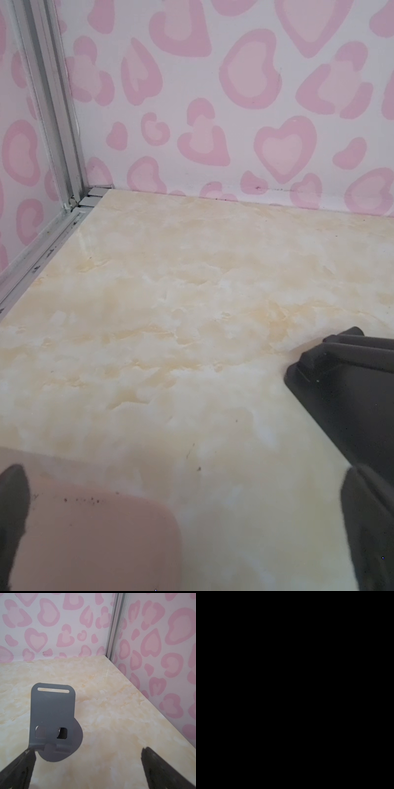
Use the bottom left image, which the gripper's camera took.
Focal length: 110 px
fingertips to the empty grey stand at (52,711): left by 2 inches; up by 0 inches; forward by 2 inches
